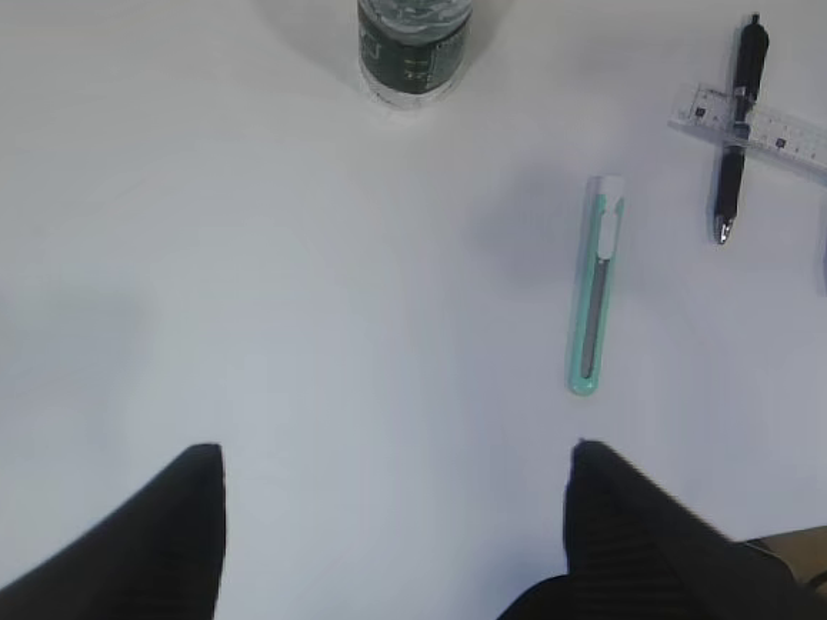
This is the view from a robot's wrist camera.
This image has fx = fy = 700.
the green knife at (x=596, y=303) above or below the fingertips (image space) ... Above.
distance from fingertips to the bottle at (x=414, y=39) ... 0.279 metres.
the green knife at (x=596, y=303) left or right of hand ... Right.
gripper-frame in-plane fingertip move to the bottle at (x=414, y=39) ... 0.012 metres right and 0.072 metres up.
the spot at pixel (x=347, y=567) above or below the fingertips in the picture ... Below.
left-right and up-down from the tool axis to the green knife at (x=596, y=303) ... 0.118 metres right and 0.069 metres down.
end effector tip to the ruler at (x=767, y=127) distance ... 0.408 metres.
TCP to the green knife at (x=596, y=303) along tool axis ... 0.275 metres.
